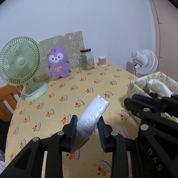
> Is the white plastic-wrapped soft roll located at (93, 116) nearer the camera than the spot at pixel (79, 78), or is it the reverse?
white plastic-wrapped soft roll located at (93, 116)
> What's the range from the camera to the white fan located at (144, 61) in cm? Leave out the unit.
63
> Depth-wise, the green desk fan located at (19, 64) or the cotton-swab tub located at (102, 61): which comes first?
green desk fan
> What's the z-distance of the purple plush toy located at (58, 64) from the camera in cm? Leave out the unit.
48
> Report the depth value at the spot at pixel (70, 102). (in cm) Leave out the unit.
32
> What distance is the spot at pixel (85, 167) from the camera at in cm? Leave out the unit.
13
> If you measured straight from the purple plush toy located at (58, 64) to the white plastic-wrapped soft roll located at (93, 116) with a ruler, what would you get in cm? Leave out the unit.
46
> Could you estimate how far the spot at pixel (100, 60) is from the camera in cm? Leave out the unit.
57
